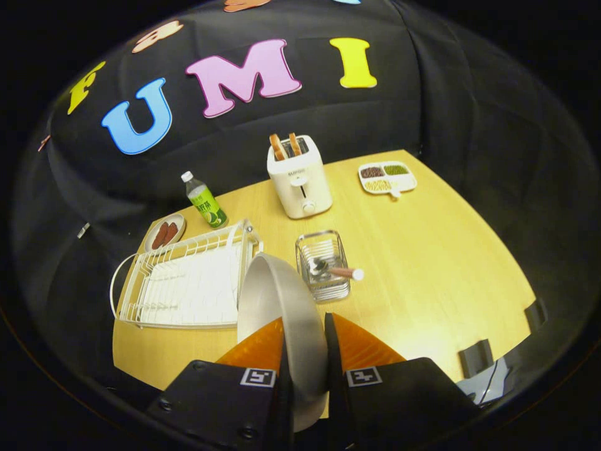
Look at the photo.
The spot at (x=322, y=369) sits 7.8 cm from the camera.
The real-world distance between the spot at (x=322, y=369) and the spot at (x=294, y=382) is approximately 1.8 cm.
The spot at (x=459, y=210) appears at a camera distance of 38.0 cm.
